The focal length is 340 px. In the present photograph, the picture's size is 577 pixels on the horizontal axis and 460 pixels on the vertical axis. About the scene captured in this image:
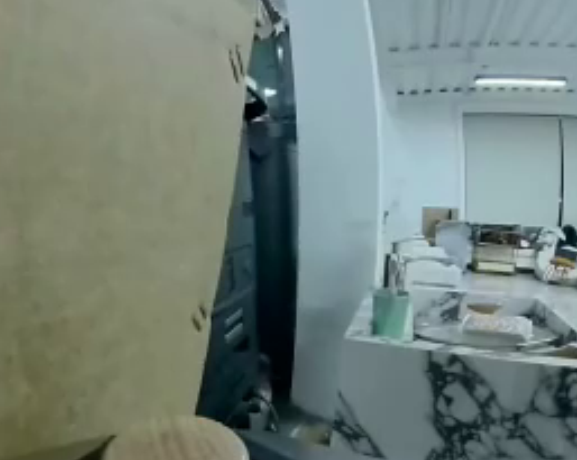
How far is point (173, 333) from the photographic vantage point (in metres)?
0.152

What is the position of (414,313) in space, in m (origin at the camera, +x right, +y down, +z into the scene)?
(0.333, 0.207, 0.902)

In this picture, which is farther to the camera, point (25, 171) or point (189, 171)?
point (189, 171)

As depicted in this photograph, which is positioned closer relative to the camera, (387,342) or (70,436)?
(70,436)

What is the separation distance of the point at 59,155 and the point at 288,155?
52.50 inches

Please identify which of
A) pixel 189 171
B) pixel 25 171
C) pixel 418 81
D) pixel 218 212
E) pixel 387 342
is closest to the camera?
pixel 25 171

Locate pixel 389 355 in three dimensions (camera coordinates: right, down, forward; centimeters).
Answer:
(16.5, 19.0, 53.0)

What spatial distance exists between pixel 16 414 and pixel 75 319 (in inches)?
1.43

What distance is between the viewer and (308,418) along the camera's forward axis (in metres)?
1.107

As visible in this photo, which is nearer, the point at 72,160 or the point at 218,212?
the point at 72,160

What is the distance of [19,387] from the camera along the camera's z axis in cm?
7.0

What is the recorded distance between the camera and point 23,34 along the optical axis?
6.2 cm

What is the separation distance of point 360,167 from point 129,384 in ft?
3.310

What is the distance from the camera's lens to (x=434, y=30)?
146.00 inches

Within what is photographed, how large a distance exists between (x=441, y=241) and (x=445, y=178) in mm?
1057

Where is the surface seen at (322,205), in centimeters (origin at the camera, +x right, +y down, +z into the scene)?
(10.5, -7.7, 110.2)

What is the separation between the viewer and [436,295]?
91.0 cm

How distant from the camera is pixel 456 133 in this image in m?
5.778

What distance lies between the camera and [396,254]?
730 mm

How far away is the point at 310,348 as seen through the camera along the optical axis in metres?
1.130

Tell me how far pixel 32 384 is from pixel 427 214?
635.1cm

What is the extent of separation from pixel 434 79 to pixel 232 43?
583.6cm

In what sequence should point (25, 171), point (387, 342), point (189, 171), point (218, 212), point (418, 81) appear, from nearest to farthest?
point (25, 171), point (189, 171), point (218, 212), point (387, 342), point (418, 81)
